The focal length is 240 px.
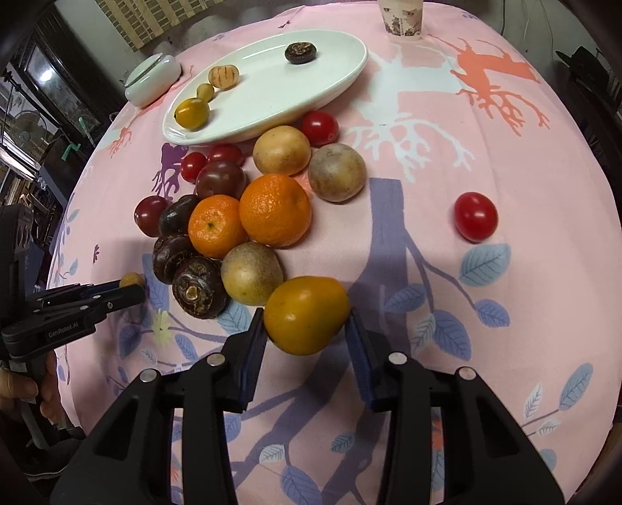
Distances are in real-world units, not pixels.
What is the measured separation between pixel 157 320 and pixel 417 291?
207mm

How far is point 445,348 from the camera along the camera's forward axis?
11.7 cm

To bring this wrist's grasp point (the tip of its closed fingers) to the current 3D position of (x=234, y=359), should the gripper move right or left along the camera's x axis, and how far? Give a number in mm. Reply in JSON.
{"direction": "left", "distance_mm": 28}

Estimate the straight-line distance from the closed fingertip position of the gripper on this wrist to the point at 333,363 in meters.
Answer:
0.033

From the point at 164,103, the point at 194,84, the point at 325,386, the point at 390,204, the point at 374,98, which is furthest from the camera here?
the point at 164,103

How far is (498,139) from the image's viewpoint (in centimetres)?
13.9

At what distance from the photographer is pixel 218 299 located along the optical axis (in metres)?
0.151

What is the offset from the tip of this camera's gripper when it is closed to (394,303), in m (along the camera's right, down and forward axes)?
(0.050, -0.007, 0.006)

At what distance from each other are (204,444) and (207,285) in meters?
0.118

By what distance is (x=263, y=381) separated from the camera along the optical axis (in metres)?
0.139

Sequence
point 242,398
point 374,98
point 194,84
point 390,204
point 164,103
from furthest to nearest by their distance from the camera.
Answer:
1. point 164,103
2. point 194,84
3. point 374,98
4. point 390,204
5. point 242,398

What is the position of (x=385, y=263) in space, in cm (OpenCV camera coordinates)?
(4.8, 0.6, 14.4)

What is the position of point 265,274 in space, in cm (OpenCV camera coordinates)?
(-2.5, 1.2, 13.8)

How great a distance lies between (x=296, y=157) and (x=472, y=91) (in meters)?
0.201

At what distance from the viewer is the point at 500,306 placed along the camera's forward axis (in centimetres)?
11.2

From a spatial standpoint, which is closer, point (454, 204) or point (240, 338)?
point (240, 338)

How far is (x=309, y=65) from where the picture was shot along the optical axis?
232mm

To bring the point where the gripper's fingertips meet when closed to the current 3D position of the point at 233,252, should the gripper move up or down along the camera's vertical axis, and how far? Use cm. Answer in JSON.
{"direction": "up", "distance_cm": 3.7}

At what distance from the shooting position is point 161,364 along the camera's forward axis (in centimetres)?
16.1

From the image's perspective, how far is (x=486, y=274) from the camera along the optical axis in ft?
0.400

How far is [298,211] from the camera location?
14.2 centimetres

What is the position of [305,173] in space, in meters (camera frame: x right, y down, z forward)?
(-0.003, -0.063, 0.180)

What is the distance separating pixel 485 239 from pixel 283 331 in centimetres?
13.0

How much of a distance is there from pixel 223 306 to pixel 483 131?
255mm

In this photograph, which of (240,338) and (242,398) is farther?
(240,338)
